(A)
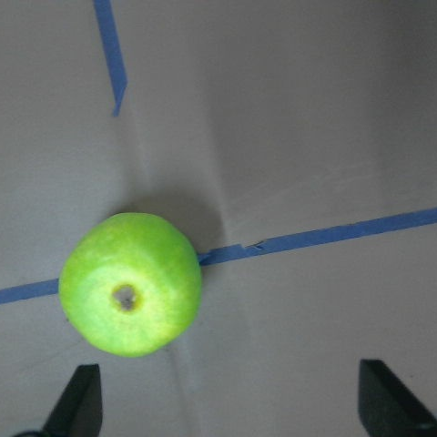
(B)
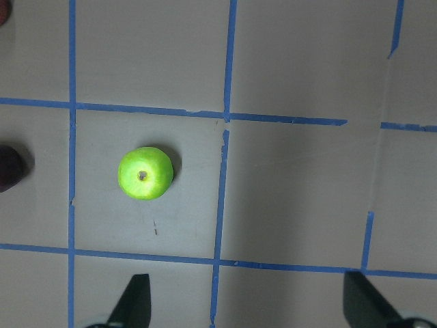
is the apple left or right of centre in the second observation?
left
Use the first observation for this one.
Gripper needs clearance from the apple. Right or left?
right
